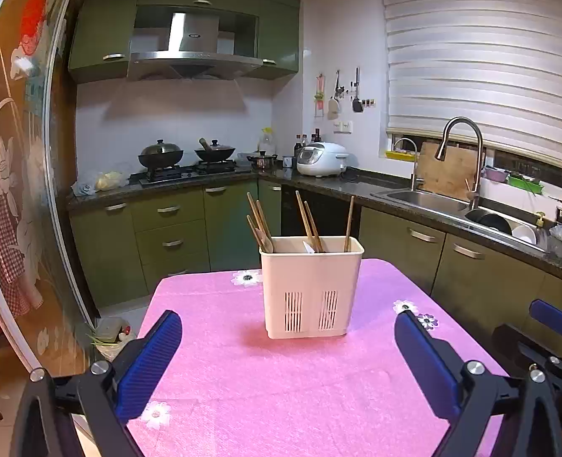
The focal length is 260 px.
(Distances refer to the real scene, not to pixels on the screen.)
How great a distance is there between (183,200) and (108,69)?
109.2 centimetres

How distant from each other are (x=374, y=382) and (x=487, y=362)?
0.219 m

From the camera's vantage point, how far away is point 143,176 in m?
1.681

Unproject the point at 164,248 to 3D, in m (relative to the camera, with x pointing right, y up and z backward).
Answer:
(-0.739, -0.118, -1.513)

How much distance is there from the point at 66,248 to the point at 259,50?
1843mm

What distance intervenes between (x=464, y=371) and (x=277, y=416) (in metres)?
0.276

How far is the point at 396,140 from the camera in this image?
1518 mm

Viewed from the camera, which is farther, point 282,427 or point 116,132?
point 116,132

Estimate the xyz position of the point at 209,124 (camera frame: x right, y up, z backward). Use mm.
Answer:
(-601, 872, -1978)

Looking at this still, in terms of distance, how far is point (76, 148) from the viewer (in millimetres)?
1397

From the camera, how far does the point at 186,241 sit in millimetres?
1589

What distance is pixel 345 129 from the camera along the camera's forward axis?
173.9 centimetres

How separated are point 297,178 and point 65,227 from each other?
141.1cm

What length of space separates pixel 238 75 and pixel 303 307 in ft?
6.697

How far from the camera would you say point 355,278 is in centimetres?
36.1

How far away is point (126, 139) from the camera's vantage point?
1617mm

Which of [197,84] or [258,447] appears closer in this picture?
[258,447]

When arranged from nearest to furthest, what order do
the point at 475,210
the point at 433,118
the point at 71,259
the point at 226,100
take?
1. the point at 475,210
2. the point at 71,259
3. the point at 433,118
4. the point at 226,100

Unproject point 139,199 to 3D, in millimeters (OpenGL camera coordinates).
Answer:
(-822, 174, -1335)

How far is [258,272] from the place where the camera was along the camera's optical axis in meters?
0.608

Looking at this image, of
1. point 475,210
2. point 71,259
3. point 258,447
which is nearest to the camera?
point 258,447

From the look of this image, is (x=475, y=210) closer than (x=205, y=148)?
Yes

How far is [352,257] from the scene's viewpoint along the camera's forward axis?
344 mm
